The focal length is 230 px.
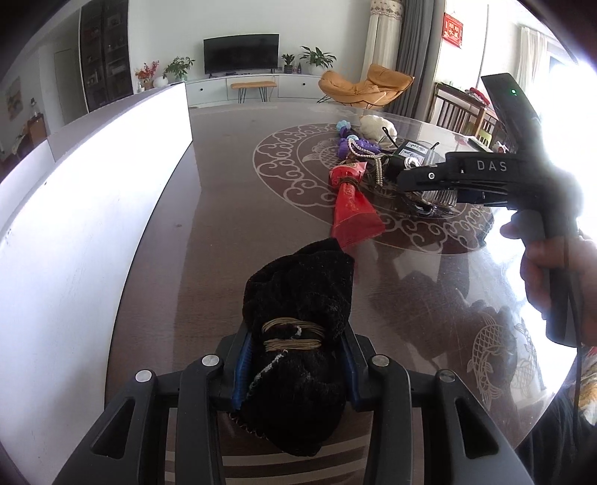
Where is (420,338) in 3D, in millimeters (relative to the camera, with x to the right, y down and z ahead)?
(84, 52, 128)

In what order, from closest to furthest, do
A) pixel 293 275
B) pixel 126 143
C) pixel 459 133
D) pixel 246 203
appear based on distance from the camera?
pixel 293 275 → pixel 126 143 → pixel 246 203 → pixel 459 133

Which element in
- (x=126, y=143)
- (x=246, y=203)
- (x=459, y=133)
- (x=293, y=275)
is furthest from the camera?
(x=459, y=133)

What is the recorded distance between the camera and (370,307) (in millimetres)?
143

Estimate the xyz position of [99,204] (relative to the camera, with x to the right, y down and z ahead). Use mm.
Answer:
(-124, -35, 105)

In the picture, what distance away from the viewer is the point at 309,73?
2.08 meters

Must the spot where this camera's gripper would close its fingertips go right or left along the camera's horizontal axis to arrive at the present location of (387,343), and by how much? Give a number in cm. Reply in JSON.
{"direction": "right", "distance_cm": 5.8}

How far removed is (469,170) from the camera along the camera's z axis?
0.11 meters

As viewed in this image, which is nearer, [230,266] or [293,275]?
[293,275]

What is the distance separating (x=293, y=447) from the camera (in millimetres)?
71

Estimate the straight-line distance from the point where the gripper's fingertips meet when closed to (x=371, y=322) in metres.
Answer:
0.05

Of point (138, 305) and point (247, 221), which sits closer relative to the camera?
point (138, 305)

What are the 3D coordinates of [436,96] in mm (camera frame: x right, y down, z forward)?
(1489, -1683, 1575)

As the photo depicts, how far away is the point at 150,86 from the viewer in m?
1.80

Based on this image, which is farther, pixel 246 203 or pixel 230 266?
pixel 246 203

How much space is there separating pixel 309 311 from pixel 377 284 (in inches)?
3.14

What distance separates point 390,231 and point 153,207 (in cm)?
22.6

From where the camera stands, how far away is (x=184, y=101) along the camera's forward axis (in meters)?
0.24

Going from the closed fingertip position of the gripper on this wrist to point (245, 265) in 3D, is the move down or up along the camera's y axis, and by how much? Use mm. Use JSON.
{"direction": "up", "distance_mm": 30}

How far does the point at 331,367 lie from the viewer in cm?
8.7

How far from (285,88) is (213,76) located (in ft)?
2.93

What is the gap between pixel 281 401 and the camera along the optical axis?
0.07 metres

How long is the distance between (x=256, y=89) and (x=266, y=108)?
2.29 meters

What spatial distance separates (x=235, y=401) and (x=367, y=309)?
104mm

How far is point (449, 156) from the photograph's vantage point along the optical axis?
0.370 ft

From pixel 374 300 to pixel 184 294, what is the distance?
128 mm

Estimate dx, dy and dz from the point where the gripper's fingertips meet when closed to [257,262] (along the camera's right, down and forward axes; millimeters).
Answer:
(-25, -32, 30)
